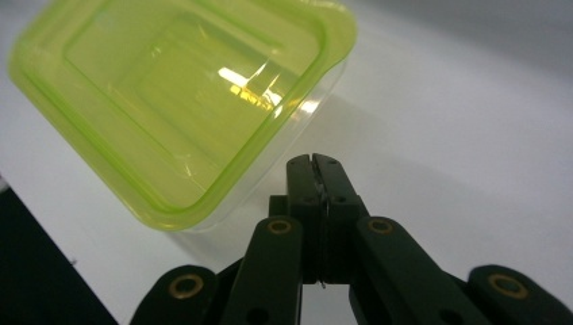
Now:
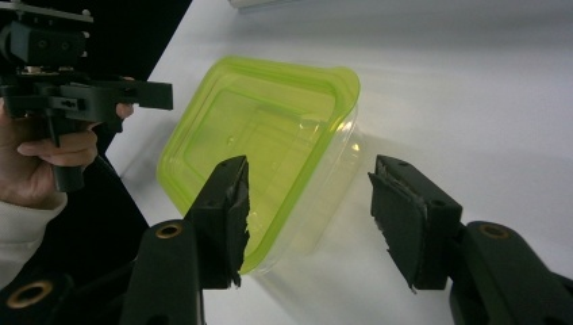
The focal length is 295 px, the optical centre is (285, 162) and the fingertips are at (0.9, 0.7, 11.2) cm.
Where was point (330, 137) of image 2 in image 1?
[307, 91]
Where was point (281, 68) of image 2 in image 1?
out of view
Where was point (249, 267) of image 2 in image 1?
[181, 225]
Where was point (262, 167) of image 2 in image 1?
[181, 93]
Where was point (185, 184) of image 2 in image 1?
[59, 90]
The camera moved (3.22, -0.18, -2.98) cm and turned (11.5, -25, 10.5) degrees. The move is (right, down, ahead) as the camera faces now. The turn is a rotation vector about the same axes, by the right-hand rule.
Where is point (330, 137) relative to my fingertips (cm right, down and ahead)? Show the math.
Match in image 1: (307, 91)
Lens distortion: small
With the camera's turn undone = (307, 91) rotated by (-11.5, 25, -10.5) degrees = (437, 131)
Parallax in x = 437 − 330 = 107 px
Pixels from centre = 437 − 285 = 152 px
Depth = (focal length × move right − pixels from centre × move ahead) / parallax = (295 × 3.22 − 152 × (-2.98)) / 107 = (949.9 − (-452.96)) / 107 = 1402.86 / 107 = 13.1 cm
Right of the camera = (x − centre x) × depth / focal length = (330 − 285) × 13.1 / 295 = 2.0 cm
Down from the camera = (y − centre y) × depth / focal length = (137 − 162) × 13.1 / 295 = -1.1 cm
From the fingertips = (right, down, depth) − fingertips = (2.0, -1.1, 13.1) − (0.9, 0.7, 11.2) = (1.1, -1.8, 1.9) cm
Between the fingers? no
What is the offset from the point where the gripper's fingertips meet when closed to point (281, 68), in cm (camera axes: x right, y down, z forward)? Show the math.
Match in image 1: out of view, so can't triangulate
Depth ≈ 17.7 cm
Right of the camera = (x − centre x) × depth / focal length = (281 − 285) × 17.7 / 295 = -0.2 cm
Down from the camera = (y − centre y) × depth / focal length = (68 − 162) × 17.7 / 295 = -5.6 cm
From the fingertips = (right, down, depth) − fingertips = (-0.2, -5.6, 17.7) − (0.9, 0.7, 11.2) = (-1.1, -6.3, 6.5) cm
Between the fingers? no
